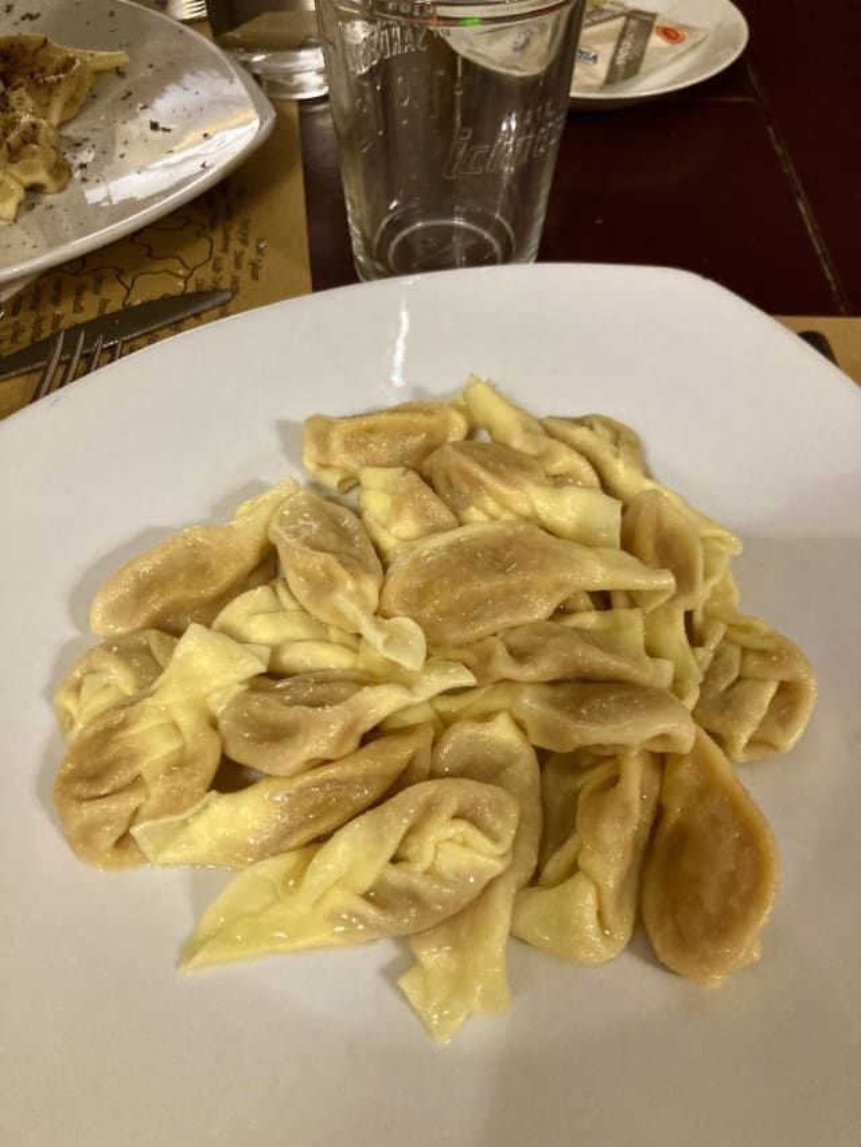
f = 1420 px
length the glass base at pixel (435, 244) please
=> 6 cm
In this picture, how far from the camera is the metal fork at pixel (71, 366)?
=> 40 cm
check: width of the pasta dumpling at pixel (367, 877) < 5 cm?
=> Yes
Depth estimate for the glass base at pixel (435, 244), please.
=> 44 cm
